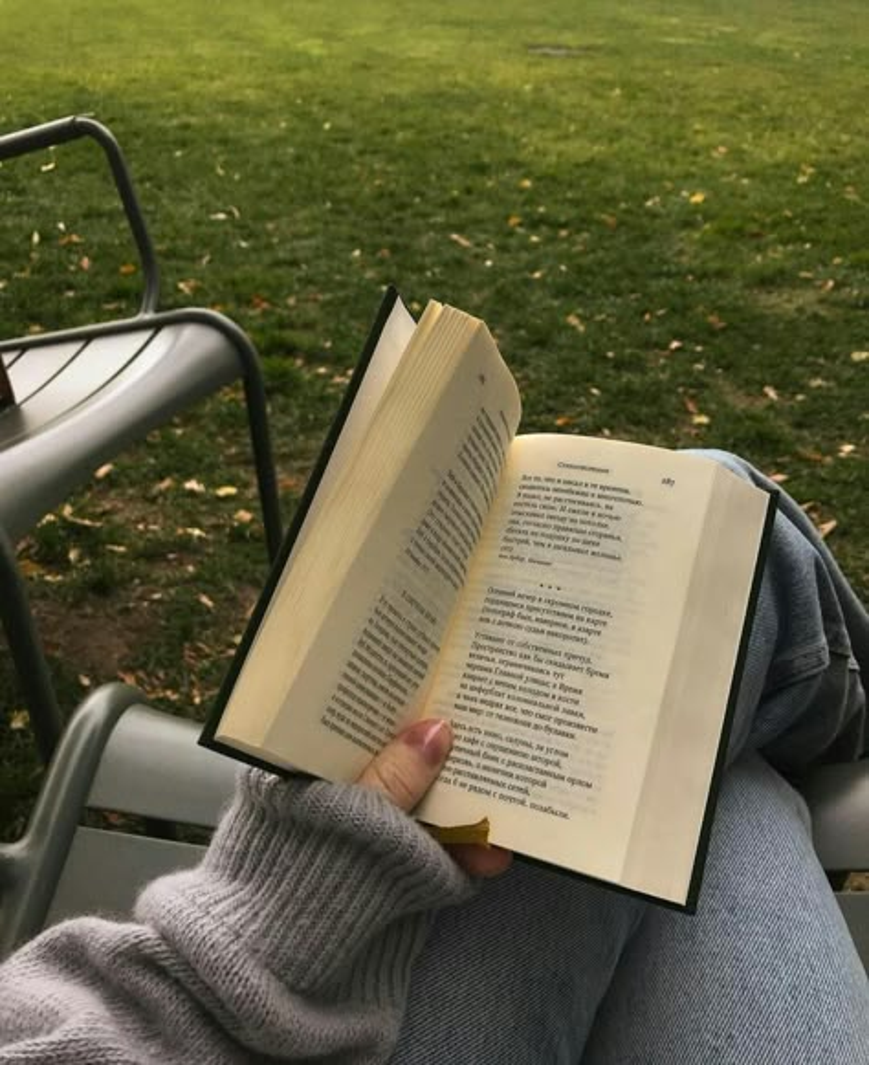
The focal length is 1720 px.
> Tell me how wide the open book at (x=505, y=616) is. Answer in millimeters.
It measures about 209 mm.
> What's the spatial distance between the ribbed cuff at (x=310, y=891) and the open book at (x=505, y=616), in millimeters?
That's roughly 145 mm.
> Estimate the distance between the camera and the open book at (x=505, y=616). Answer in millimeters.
Roughly 713 mm.
